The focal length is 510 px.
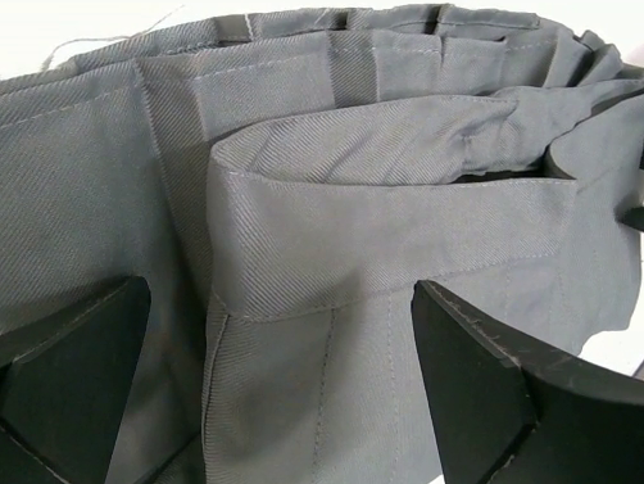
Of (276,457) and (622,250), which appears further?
(622,250)

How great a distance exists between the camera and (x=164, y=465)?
18.2 cm

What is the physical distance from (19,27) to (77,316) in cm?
7.4

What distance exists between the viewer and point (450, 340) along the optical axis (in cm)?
11.4

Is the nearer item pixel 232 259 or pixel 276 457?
pixel 232 259

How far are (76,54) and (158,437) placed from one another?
128mm

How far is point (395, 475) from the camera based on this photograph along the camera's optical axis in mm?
225

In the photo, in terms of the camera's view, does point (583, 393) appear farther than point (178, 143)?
No

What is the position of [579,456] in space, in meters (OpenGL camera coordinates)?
(0.031, -0.026, -0.063)

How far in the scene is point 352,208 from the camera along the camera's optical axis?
178 millimetres

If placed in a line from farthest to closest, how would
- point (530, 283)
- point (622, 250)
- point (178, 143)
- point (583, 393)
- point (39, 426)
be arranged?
point (622, 250), point (530, 283), point (178, 143), point (39, 426), point (583, 393)

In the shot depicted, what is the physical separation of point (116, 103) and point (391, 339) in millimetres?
132

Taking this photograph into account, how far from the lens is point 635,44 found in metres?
0.356

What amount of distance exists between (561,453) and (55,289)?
13.4cm

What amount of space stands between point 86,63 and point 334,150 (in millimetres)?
84

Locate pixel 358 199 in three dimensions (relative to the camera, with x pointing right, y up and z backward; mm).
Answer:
(13, 15, -179)

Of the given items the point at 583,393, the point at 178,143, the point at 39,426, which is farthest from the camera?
the point at 178,143

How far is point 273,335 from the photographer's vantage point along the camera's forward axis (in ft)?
0.548

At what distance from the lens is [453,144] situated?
0.223m

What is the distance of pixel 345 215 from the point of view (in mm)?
176

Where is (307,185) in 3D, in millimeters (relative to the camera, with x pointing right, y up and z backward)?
(-5, 18, -161)

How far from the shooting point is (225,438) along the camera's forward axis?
162mm

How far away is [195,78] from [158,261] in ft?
0.198
